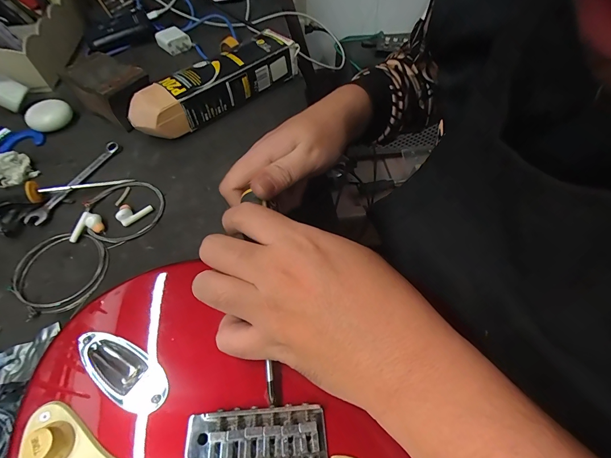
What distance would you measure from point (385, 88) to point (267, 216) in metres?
0.24

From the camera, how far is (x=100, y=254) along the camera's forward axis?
32.2 cm

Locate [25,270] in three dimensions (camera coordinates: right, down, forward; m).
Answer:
(-0.275, 0.041, 0.314)

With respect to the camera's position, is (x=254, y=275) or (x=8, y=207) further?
(x=8, y=207)

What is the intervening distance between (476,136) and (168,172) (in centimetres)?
32.7

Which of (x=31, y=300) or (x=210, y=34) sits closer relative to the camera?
(x=31, y=300)

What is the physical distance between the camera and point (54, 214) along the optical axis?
354 mm

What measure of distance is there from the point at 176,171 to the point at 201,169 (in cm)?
3.0

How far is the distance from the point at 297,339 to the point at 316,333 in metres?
0.01

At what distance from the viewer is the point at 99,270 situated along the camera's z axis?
1.028 feet

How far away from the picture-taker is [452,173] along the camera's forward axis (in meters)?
0.27

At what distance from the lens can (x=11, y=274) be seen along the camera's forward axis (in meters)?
0.31

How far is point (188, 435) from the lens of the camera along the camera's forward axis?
0.19m

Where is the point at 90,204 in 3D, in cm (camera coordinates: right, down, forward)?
(-24.0, -2.8, 35.6)

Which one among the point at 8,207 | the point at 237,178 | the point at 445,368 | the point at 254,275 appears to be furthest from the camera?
the point at 8,207

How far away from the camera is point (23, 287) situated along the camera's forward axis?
305 millimetres

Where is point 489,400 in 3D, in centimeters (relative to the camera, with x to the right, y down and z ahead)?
(8.7, 8.1, 15.1)

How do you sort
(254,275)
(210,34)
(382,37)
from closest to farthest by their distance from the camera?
1. (254,275)
2. (210,34)
3. (382,37)

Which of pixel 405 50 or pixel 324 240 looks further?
pixel 405 50

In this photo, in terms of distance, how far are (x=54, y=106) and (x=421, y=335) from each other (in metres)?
0.53

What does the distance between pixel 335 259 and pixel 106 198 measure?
30.8 cm

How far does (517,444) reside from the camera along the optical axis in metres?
0.14

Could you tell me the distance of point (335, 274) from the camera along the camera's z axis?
0.18 metres
